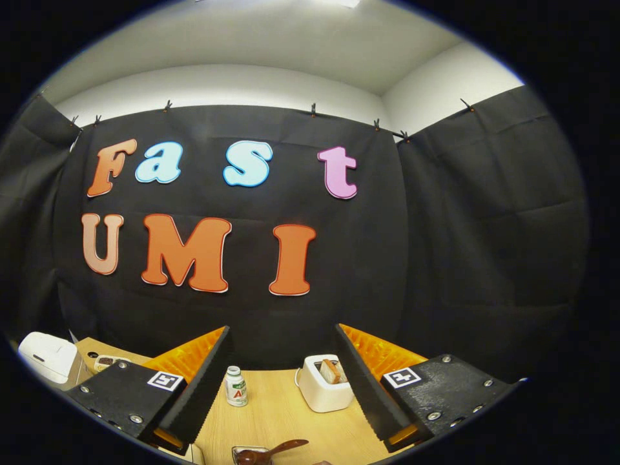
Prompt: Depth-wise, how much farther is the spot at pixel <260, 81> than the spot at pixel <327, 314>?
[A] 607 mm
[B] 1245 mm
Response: A

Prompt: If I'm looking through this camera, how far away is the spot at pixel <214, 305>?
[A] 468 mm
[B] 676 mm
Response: B

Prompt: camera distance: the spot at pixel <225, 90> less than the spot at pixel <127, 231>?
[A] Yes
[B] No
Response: B

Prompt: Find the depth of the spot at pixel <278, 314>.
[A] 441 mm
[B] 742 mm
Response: B

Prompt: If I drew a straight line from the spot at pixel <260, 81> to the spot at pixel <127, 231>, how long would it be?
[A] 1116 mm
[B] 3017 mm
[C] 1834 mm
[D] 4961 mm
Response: C

